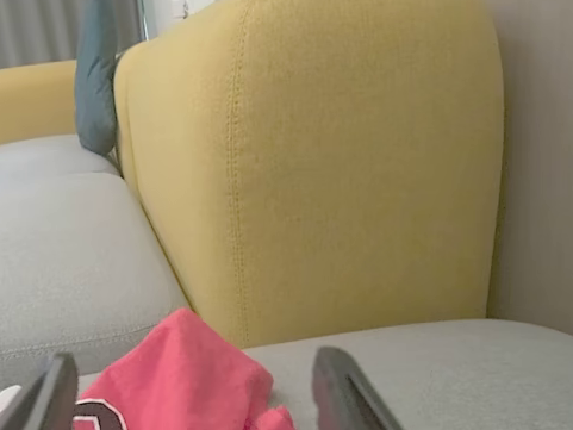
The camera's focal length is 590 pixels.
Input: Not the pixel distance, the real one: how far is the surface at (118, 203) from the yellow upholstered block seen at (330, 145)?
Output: about 73.0 centimeters
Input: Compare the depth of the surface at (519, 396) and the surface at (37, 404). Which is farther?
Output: the surface at (519, 396)
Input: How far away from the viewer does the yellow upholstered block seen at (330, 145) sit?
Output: about 58.0 centimeters
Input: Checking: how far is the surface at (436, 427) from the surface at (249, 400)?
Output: about 11.6 centimeters
